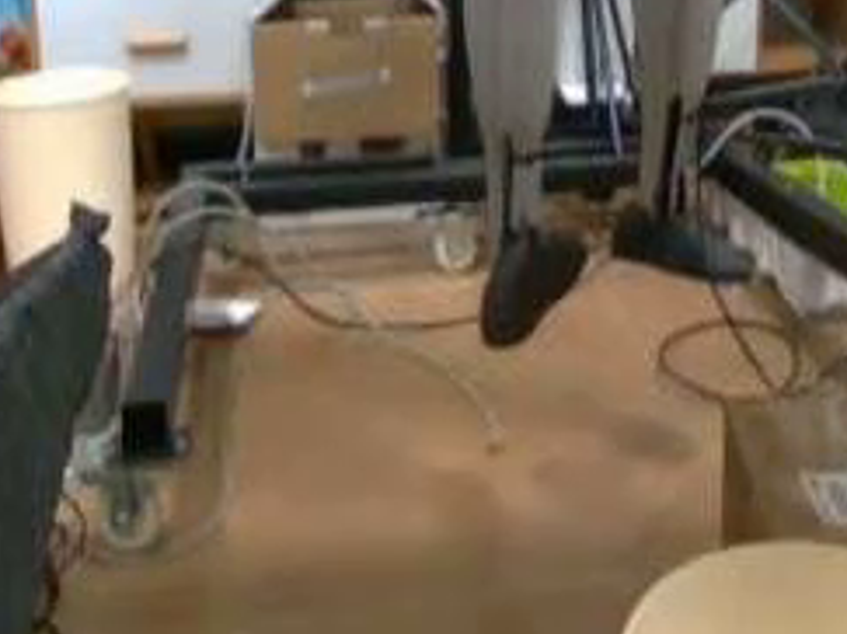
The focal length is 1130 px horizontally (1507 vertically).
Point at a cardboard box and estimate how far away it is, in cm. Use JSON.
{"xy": [343, 60], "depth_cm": 210.9}
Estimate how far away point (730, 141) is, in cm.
202.3
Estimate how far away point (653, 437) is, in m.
1.452
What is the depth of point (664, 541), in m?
1.240
